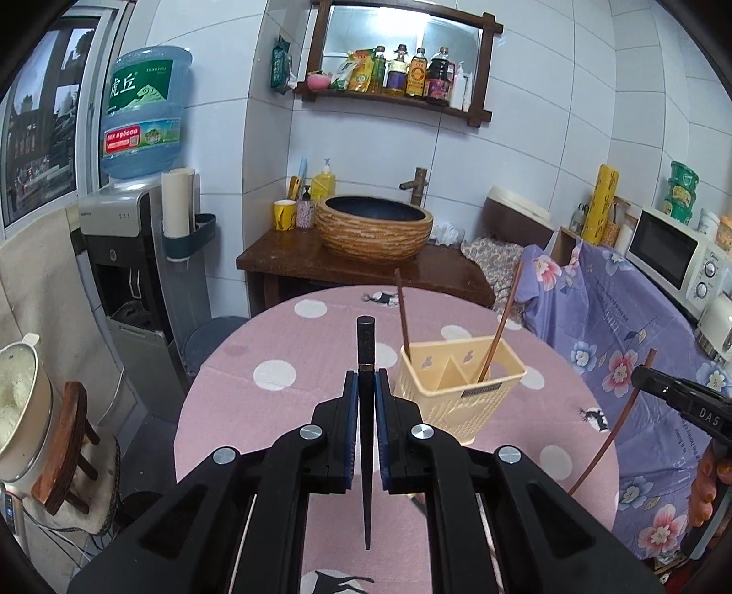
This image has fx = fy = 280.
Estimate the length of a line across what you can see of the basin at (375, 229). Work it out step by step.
Actual size ≈ 35.5 cm
Edge pixels: (313, 221), (428, 239)
Apparent size = √((428 - 313)² + (239 - 221)²) = 116 px
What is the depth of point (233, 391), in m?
0.383
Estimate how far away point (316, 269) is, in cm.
76.7
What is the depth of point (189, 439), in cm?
29.6
